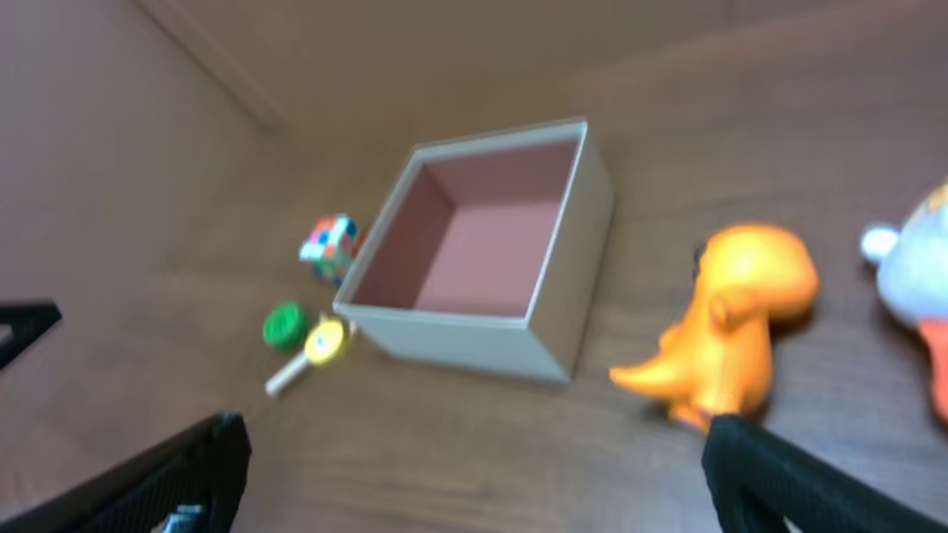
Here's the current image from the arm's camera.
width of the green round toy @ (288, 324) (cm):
5
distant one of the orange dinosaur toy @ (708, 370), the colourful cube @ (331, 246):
colourful cube
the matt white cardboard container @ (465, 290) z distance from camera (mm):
480
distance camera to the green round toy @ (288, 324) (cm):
56
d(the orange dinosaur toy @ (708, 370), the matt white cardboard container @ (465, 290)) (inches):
10
